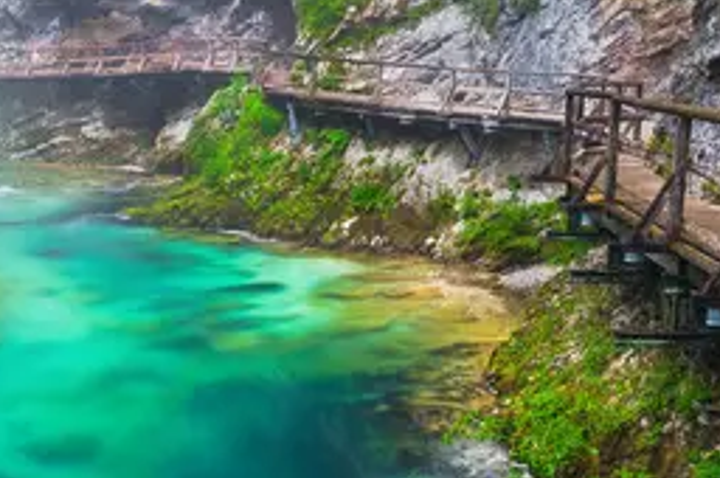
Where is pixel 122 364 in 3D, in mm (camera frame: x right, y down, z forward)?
(-3223, 1704, 14062)

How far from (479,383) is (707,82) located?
4744 mm

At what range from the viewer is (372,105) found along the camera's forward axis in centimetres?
2226

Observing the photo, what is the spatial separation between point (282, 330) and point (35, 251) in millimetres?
8819

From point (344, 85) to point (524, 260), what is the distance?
33.6 feet

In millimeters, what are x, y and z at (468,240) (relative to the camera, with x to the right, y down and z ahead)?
(1909, 42, 18579)

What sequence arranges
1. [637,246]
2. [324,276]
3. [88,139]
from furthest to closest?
1. [88,139]
2. [324,276]
3. [637,246]

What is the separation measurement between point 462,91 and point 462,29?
3.30 meters

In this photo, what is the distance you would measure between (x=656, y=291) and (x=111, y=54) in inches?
1205

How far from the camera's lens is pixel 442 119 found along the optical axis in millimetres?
20581

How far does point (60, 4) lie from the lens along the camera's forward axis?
130ft

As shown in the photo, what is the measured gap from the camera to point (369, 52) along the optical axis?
2676cm

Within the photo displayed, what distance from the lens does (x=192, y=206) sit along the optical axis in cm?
2479

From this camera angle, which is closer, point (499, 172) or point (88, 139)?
point (499, 172)

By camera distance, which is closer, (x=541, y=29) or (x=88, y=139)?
(x=541, y=29)

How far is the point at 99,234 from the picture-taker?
919 inches

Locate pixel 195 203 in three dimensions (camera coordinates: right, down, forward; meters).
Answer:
(-3.91, -0.81, 24.89)

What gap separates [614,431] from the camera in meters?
8.89

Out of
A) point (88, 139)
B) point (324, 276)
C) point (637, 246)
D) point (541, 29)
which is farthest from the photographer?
point (88, 139)

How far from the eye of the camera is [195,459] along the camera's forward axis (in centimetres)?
1074

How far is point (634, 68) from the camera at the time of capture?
1987 centimetres

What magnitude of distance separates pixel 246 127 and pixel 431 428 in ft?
55.3

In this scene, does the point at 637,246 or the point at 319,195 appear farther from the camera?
the point at 319,195
